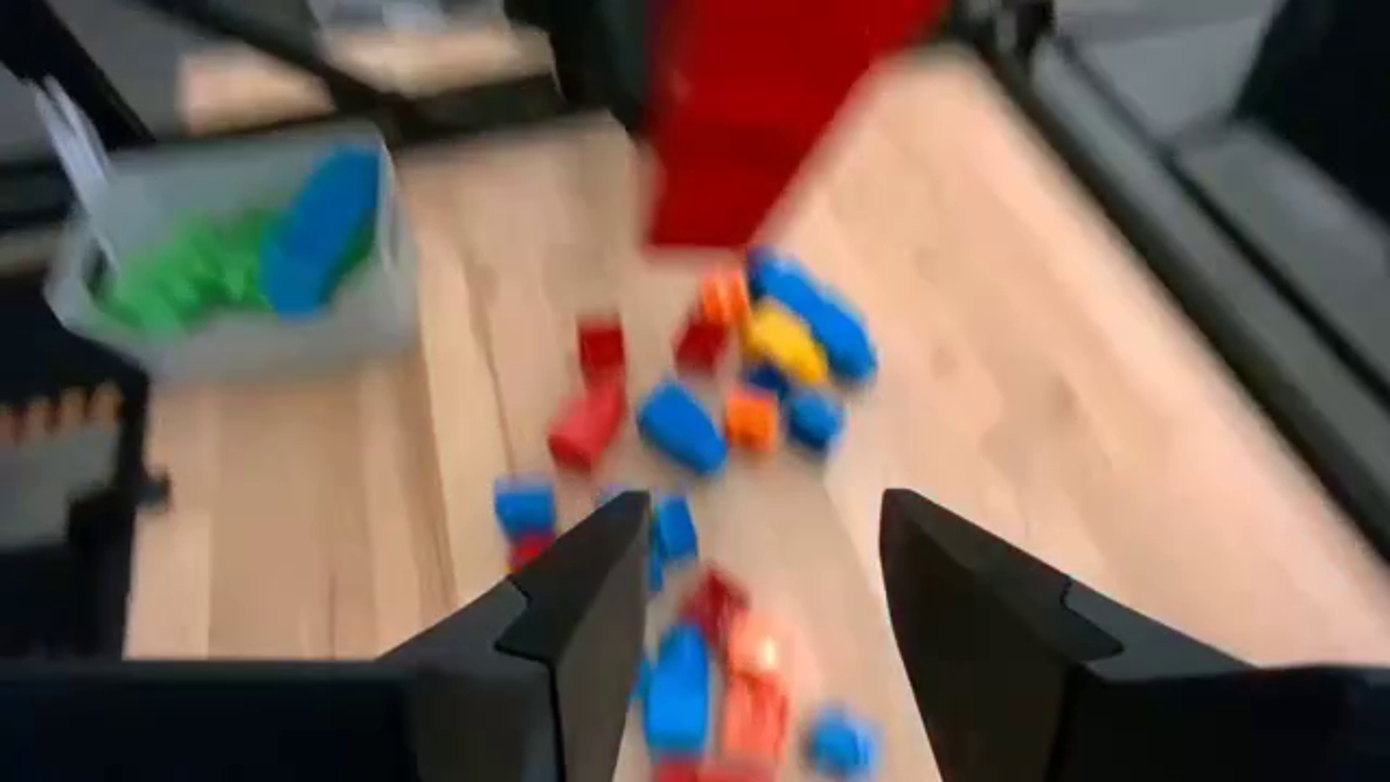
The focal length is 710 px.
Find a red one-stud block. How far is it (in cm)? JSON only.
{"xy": [591, 420], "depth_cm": 43.5}
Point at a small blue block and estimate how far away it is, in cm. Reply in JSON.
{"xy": [813, 411], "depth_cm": 43.7}
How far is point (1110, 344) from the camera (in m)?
0.500
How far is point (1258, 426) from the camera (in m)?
0.465
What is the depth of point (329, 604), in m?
0.408
